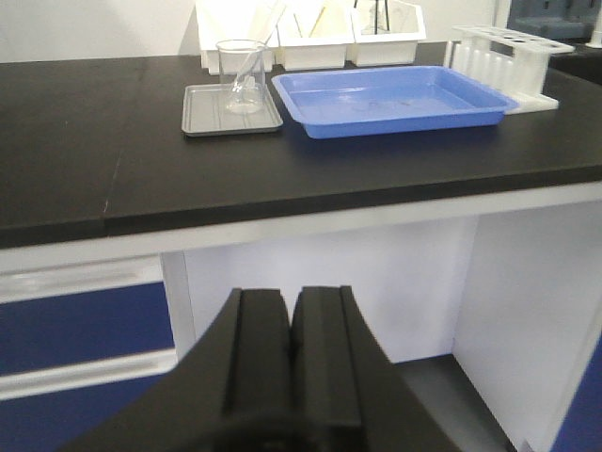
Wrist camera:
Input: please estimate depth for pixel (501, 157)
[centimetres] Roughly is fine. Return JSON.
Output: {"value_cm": 58}
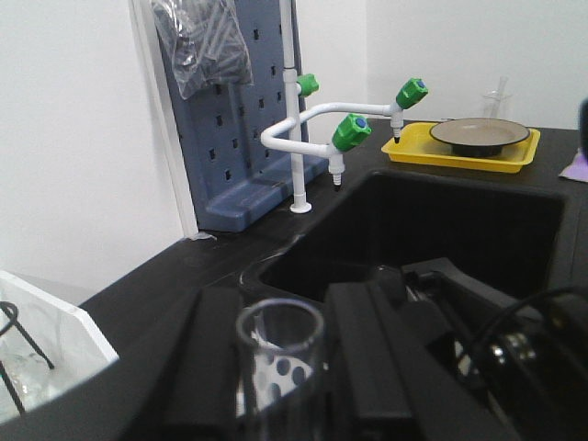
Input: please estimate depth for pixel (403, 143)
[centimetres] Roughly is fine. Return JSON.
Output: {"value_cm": 116}
